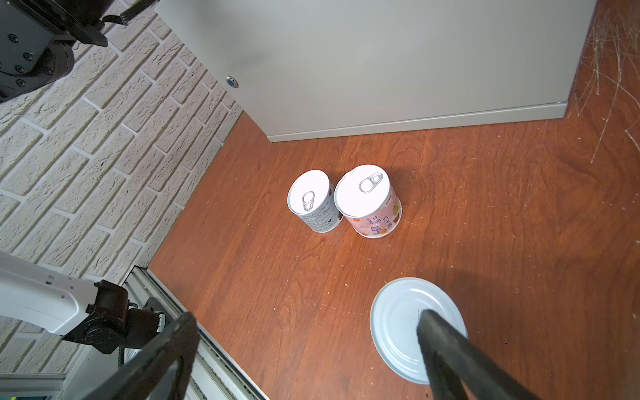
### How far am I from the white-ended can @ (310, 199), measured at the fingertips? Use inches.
9.8 in

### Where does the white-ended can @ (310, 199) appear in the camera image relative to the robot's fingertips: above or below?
above

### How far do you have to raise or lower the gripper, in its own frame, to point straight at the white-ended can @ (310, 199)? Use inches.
2.7 in down

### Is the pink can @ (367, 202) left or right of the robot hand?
right

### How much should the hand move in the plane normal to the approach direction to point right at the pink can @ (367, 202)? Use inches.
3.1 in right / 1.8 in down

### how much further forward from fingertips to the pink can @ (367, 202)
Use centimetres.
18.4 cm

